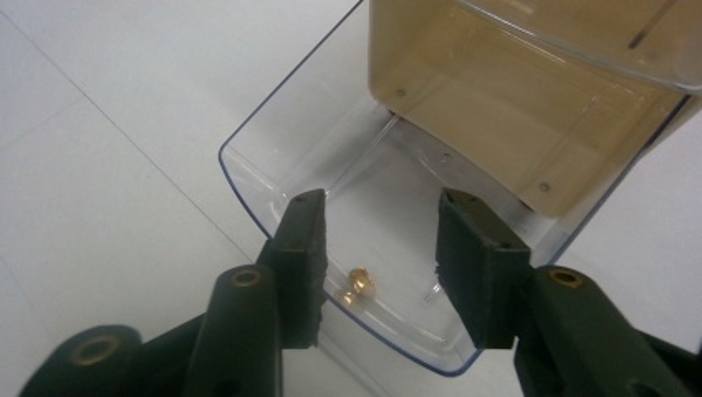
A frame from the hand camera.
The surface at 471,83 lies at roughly 21 centimetres from the camera.
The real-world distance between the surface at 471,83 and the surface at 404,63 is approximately 4 centimetres.
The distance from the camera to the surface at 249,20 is 28 centimetres.
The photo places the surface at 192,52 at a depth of 26 centimetres.
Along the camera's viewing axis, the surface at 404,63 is 21 centimetres out.
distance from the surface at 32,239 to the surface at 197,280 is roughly 10 centimetres
